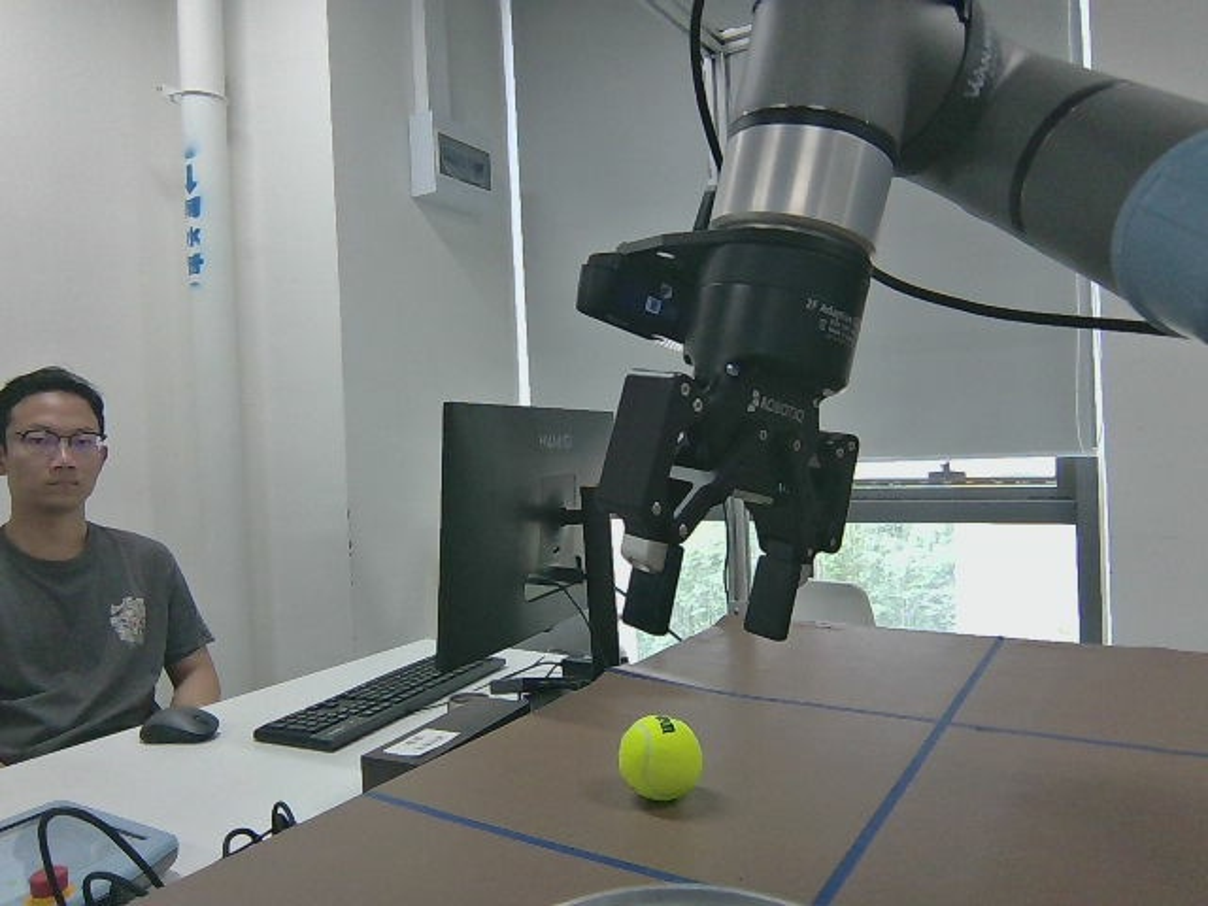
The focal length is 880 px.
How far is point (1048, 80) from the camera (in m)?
0.368
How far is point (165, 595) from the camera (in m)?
1.738
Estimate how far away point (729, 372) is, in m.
0.361
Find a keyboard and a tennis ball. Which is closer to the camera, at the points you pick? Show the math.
Keyboard: pixel (350, 716), depth ≈ 123.9 cm
Tennis ball: pixel (661, 759), depth ≈ 70.4 cm
Comparison: 70.4 < 123.9
Answer: tennis ball
